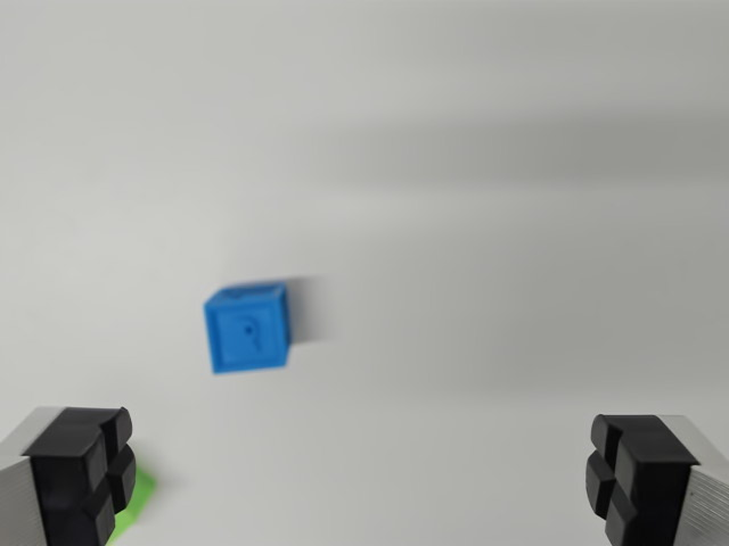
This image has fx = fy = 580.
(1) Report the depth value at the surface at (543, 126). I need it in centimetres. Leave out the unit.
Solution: 44.7
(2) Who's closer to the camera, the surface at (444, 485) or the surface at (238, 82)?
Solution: surface at (238, 82)
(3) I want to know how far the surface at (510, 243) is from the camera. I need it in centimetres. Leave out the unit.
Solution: 46.2
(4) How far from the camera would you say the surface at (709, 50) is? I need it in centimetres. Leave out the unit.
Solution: 44.5
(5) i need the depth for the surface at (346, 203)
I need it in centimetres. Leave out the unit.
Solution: 44.9
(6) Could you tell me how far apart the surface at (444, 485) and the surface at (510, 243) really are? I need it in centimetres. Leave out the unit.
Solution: 21.4
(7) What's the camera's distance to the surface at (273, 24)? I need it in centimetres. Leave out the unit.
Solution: 42.4
